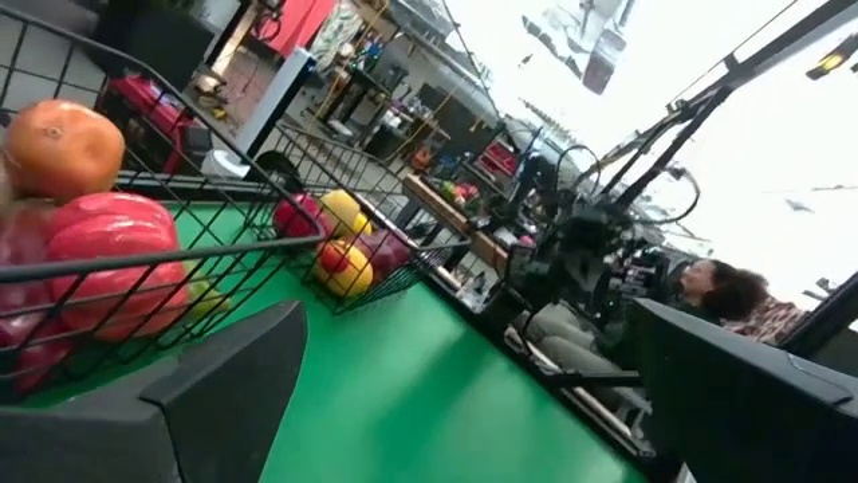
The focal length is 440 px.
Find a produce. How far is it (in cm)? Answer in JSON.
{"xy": [63, 140], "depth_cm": 26.3}
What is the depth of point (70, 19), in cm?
290.8
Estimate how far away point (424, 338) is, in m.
0.581
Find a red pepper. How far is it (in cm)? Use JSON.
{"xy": [111, 223], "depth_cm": 22.3}
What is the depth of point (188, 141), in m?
1.919
